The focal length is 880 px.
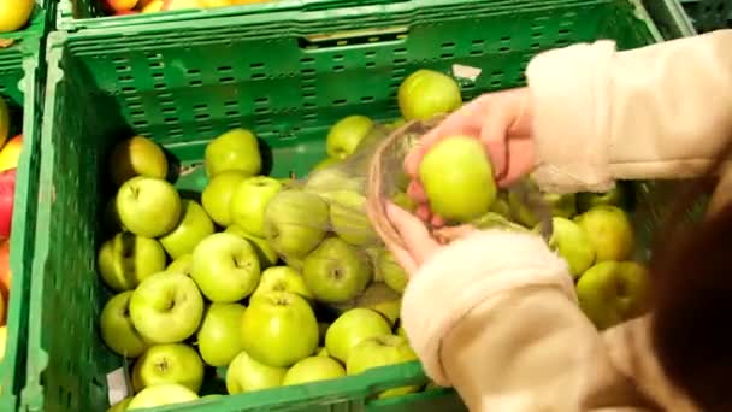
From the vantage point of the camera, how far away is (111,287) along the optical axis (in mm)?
1139

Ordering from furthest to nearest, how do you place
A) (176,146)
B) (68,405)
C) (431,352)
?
(176,146)
(68,405)
(431,352)

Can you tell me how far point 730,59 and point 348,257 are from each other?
1.58 ft

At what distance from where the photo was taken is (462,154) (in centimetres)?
89

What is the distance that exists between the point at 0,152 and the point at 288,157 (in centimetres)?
41

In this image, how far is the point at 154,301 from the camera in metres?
1.06

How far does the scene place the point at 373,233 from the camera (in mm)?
1053

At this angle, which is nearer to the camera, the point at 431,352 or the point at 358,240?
the point at 431,352

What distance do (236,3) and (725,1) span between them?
0.73 metres

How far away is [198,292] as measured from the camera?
1104 millimetres

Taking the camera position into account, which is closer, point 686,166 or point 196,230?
point 686,166

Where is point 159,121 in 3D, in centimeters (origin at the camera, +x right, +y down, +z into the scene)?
(-30, -12, 126)

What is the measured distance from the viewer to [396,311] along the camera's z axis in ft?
3.55

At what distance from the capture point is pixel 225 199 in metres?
1.21

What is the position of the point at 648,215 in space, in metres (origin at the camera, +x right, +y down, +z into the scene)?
(0.38, 0.01, 1.18)

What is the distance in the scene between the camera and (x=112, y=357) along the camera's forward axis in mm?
1108

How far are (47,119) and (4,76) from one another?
241 mm

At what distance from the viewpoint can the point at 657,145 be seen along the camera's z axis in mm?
851

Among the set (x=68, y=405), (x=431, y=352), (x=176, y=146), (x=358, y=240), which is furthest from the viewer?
(x=176, y=146)

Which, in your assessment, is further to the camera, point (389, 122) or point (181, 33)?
point (389, 122)

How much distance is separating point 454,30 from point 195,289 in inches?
19.1

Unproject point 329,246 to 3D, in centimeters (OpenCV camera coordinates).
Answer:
(-5, 5, 108)
